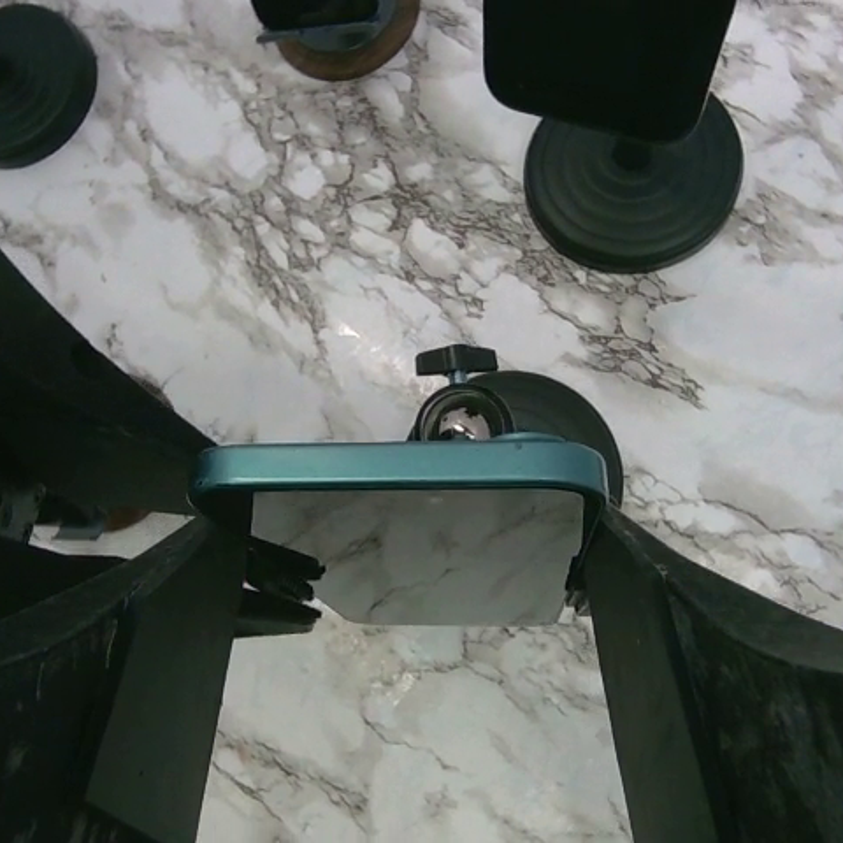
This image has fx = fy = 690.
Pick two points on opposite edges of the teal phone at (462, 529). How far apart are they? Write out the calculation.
True size ≈ 6.6 cm
Edges: (253, 529), (592, 529)
Size in the image = 592 − 253 = 339 px
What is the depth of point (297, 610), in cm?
18.1
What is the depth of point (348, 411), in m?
0.379
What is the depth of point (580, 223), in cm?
35.8
